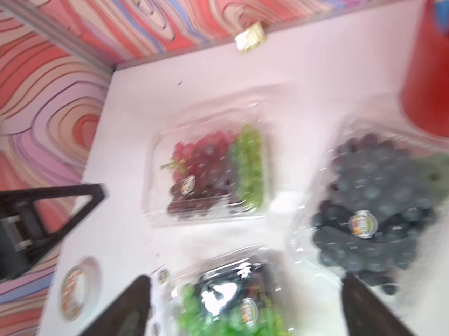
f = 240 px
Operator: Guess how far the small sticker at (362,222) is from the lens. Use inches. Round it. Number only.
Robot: 9
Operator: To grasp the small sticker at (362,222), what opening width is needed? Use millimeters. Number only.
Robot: 27
